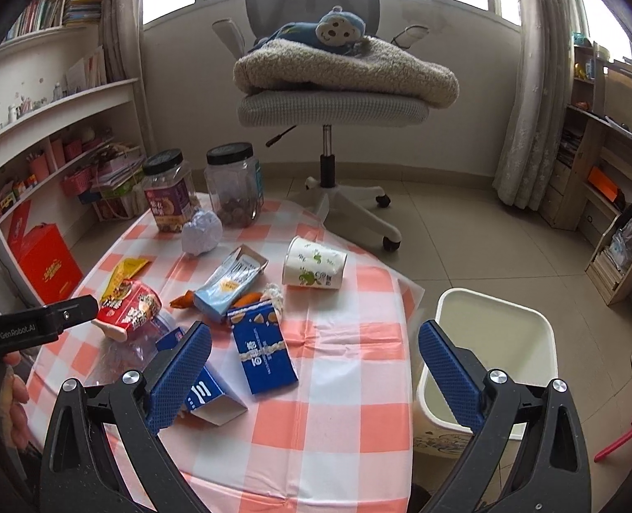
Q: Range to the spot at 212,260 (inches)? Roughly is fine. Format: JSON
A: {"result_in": 17}
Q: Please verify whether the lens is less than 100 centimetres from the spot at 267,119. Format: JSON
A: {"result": true}
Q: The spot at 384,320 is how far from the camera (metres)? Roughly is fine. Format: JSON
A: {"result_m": 0.32}
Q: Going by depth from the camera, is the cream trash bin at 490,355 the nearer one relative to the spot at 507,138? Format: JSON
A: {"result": true}
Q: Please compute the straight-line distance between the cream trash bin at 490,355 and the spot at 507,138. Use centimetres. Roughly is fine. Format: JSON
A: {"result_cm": 130}
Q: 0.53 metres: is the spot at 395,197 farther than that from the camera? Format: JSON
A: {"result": true}
